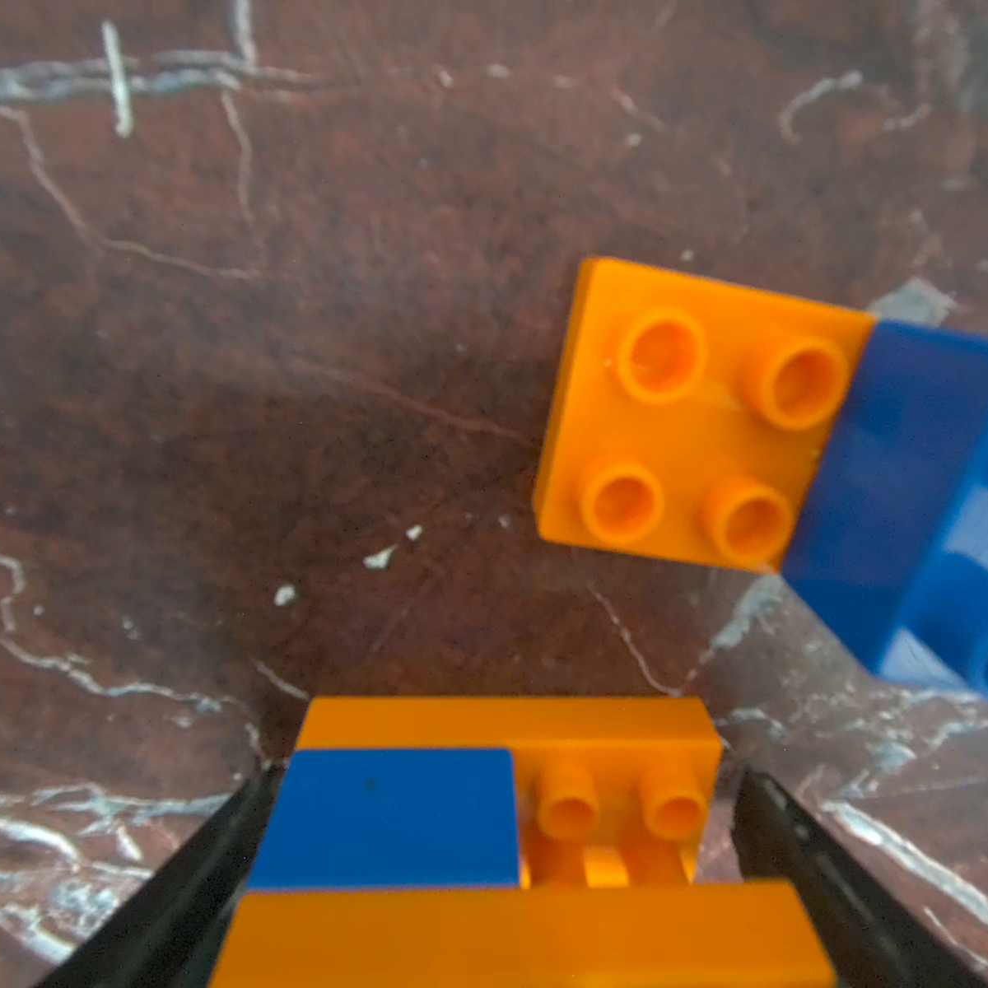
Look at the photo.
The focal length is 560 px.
the lego at (x=664, y=440) left or right of hand: Right
gripper-frame up/down to the lego at (x=664, y=440): Up by 2.5 inches
the blue square at (x=384, y=817) sideways distance from gripper: Left by 0.6 inches
